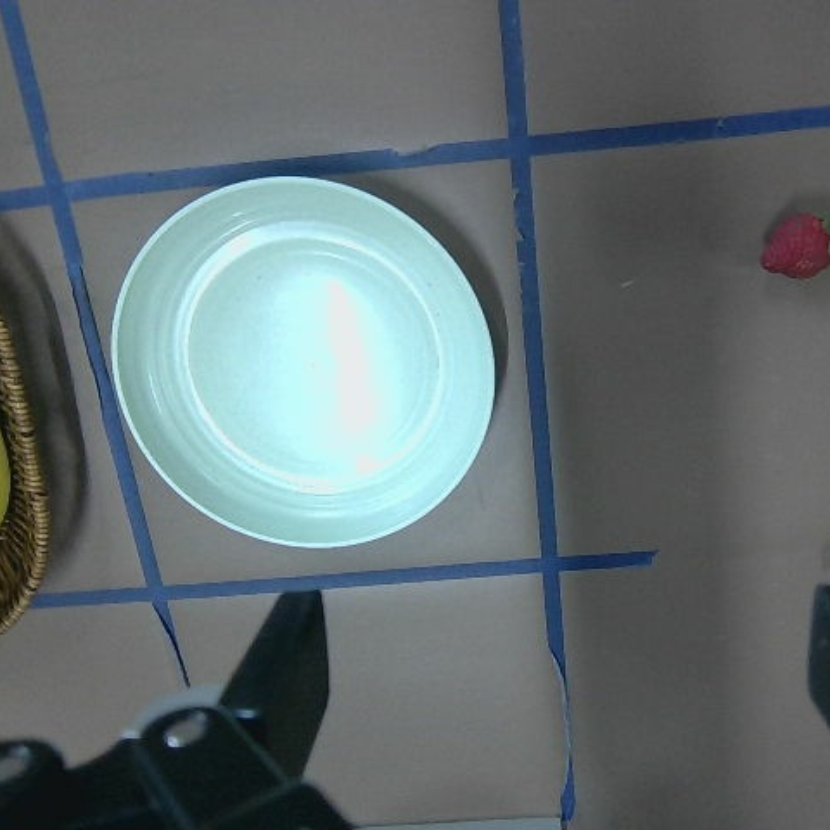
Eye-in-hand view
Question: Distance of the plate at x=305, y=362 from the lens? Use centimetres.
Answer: 43.5 cm.

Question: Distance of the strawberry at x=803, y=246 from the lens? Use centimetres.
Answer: 38.7 cm.

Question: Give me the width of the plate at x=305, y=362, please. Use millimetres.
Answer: 196 mm.

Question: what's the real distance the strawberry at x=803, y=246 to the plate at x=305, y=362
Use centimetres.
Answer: 26.0 cm.

